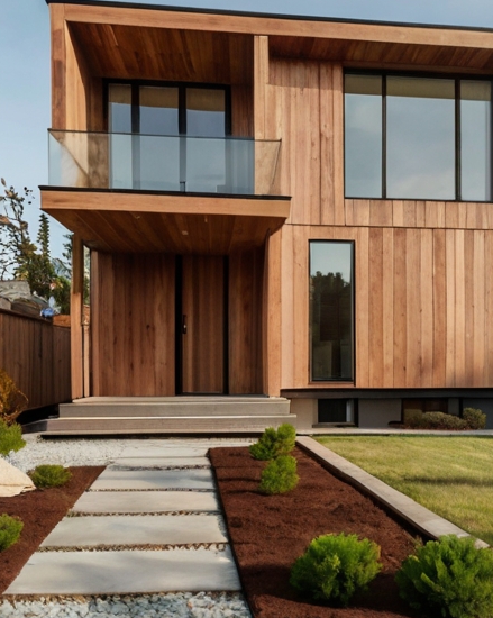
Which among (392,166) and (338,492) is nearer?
(338,492)

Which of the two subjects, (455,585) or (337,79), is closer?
(455,585)

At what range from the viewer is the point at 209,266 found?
11696 millimetres

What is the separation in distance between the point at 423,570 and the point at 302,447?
4.99 metres

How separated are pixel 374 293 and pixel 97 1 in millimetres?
6525

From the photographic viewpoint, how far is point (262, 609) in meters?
2.75

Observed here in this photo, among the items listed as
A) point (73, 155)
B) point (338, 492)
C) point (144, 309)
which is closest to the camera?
point (338, 492)

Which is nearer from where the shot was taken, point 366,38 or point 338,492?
point 338,492

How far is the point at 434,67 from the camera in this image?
11.0 metres

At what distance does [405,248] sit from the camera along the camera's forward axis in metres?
10.8

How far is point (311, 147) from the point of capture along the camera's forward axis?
1071cm

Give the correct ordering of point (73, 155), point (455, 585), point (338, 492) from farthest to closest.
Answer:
point (73, 155)
point (338, 492)
point (455, 585)

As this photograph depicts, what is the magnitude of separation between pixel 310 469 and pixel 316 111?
272 inches

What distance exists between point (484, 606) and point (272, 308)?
24.8 feet

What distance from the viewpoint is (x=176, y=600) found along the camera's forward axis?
2989mm

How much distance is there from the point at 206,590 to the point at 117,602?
425mm

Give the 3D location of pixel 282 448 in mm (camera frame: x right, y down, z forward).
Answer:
(360, 1359, 5997)

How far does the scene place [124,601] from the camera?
3018 millimetres

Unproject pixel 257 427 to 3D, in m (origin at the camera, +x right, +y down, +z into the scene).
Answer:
(0.18, 1.74, 9.10)

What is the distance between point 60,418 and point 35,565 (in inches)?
242

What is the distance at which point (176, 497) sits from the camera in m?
5.04

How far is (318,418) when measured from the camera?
10857 millimetres

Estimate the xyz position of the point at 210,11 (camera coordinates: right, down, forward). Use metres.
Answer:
(-0.57, -4.80, 9.84)
